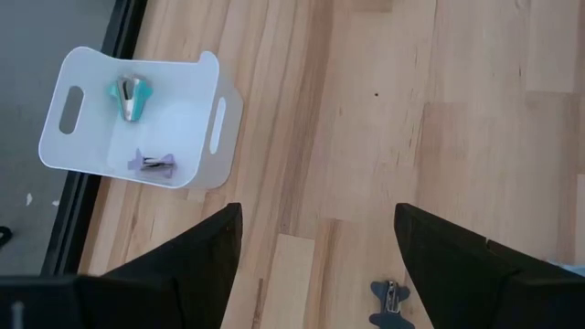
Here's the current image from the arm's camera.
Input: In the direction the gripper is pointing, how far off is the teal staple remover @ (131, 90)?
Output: 28.9 cm.
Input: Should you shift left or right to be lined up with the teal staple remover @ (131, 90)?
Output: Left.
